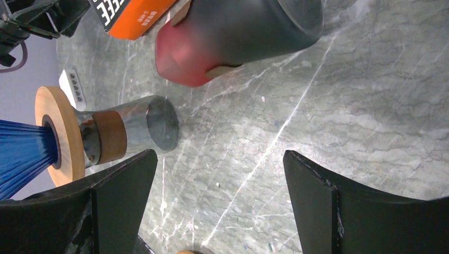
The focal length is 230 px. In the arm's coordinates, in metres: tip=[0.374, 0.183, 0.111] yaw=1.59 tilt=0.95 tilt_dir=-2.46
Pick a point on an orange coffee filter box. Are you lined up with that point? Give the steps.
Orange coffee filter box: pixel (128, 16)
Where the gripper would land if it went straight down: (289, 131)
Gap right in the image: about -0.200 m
Gap up in the image: about 0.132 m
Image right, in the arm's axes = (cos(yaw), sin(yaw)) = (cos(1.59), sin(1.59)) = (-0.019, 1.000)
Image up, in the arm's axes = (-sin(yaw), cos(yaw)) = (-1.000, -0.019)
Move = gap right * image right + gap up * image up = -0.200 * (-0.019, 1.000) + 0.132 * (-1.000, -0.019) = (-0.128, -0.203) m
New position = tip + move = (0.374, 0.183) + (-0.128, -0.203) = (0.246, -0.020) m
Distance to move = sqrt((-0.128)^2 + (-0.203)^2) = 0.240 m
Lined up (within 0.02 m)? 0.240 >= 0.02, so no
